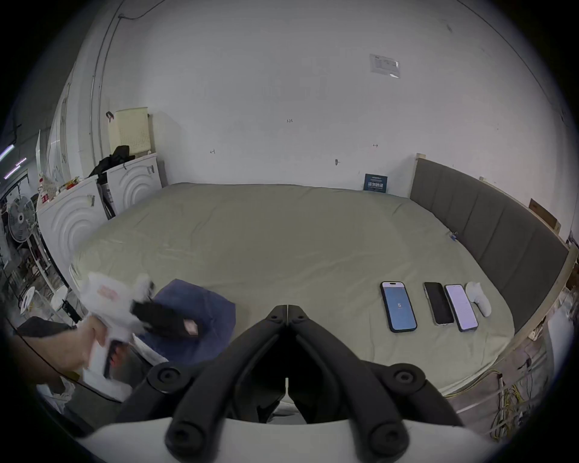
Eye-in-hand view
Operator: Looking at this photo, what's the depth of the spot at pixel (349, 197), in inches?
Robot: The camera is 38.3 inches from the spot at pixel (349, 197).
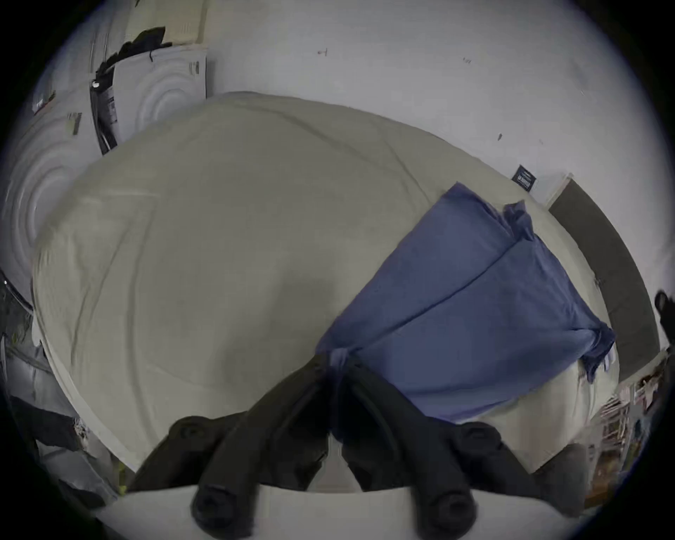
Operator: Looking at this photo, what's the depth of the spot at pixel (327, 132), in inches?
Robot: The camera is 13.9 inches from the spot at pixel (327, 132).
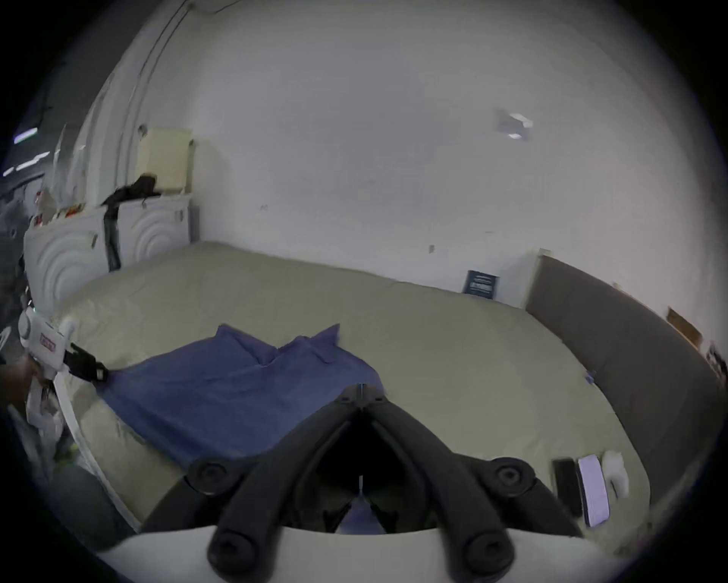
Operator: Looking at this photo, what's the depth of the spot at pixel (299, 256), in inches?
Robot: The camera is 46.0 inches from the spot at pixel (299, 256).
